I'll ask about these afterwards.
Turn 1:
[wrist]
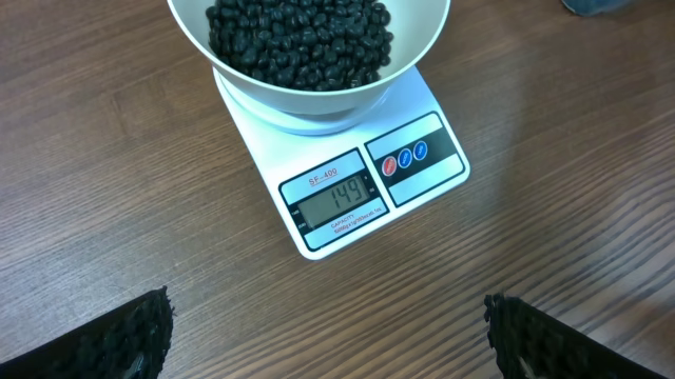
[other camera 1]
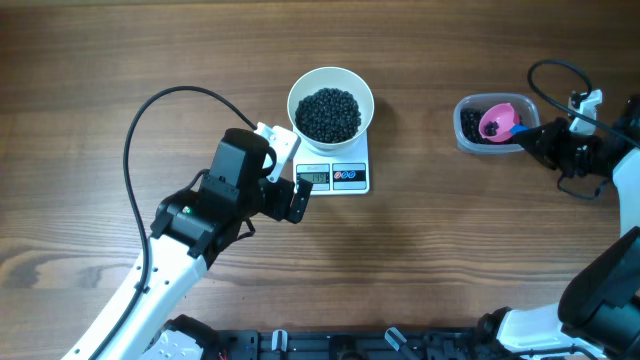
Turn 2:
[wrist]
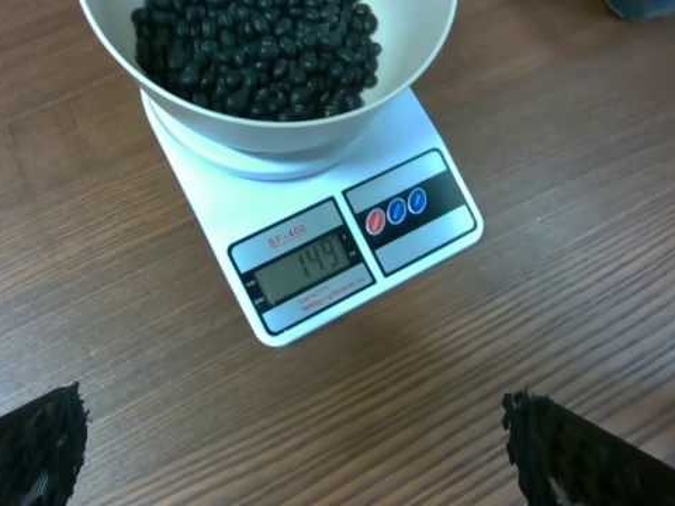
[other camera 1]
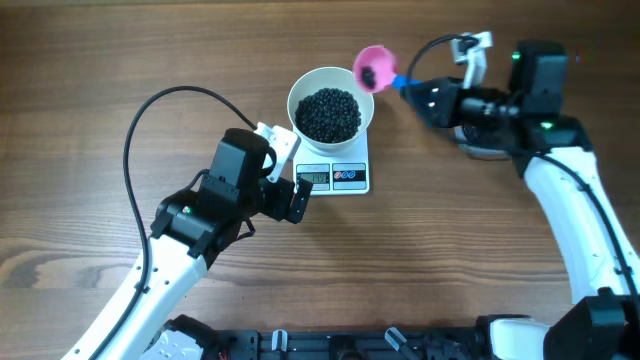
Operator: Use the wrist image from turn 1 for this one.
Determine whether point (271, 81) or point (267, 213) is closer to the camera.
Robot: point (271, 81)
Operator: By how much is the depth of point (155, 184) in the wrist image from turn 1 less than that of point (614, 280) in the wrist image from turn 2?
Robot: 46 millimetres
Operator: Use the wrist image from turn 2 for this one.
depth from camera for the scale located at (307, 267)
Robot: 254 millimetres
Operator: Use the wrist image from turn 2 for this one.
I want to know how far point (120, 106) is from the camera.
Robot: 274 millimetres
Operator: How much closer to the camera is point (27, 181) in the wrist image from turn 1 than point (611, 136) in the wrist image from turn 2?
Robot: 81 millimetres
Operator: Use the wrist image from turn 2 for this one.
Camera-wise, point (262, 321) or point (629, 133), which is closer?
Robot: point (262, 321)
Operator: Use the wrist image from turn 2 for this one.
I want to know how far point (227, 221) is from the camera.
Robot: 247 millimetres
